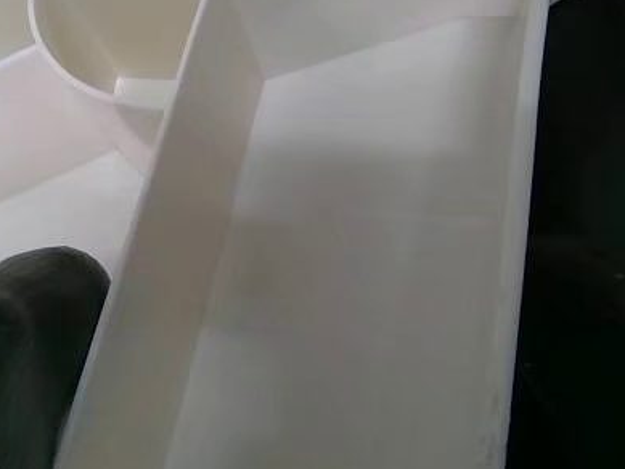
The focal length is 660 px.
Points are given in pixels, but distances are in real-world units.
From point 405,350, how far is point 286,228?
3.0 cm

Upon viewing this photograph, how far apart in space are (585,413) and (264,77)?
0.086 m

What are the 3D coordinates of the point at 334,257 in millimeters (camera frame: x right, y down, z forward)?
(4, 4, 109)

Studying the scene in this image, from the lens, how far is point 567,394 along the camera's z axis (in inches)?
2.96

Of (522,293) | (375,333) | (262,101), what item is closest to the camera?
(522,293)

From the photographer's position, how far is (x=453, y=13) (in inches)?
4.81

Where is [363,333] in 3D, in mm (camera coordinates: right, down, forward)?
(8, 15, 101)

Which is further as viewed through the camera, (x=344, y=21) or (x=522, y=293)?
(x=344, y=21)

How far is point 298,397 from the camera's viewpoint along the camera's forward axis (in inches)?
3.87

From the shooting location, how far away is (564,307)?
0.247 ft

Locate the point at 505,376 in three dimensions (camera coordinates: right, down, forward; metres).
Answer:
(0.020, 0.015, 0.069)

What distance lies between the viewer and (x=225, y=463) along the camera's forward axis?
0.095 metres

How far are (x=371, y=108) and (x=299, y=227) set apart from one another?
0.027 meters

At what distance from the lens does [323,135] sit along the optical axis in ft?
0.401

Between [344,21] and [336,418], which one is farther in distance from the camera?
[344,21]

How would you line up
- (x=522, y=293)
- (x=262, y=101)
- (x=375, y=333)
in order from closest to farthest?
1. (x=522, y=293)
2. (x=375, y=333)
3. (x=262, y=101)

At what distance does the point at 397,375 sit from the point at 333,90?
0.057 metres

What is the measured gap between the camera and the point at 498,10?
120 mm

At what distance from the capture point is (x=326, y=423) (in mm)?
94

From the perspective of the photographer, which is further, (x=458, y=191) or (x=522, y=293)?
(x=458, y=191)

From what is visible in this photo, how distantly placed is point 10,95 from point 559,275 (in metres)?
0.103

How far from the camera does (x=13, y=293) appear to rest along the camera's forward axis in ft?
0.235

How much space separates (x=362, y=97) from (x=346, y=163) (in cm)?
1.5
